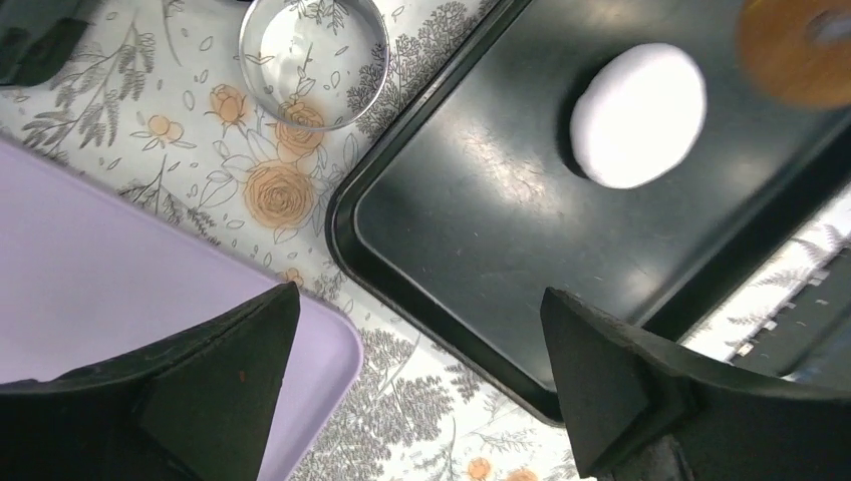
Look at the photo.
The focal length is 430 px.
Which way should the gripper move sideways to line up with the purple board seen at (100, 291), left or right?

left

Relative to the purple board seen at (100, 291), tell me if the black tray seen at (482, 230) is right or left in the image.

right

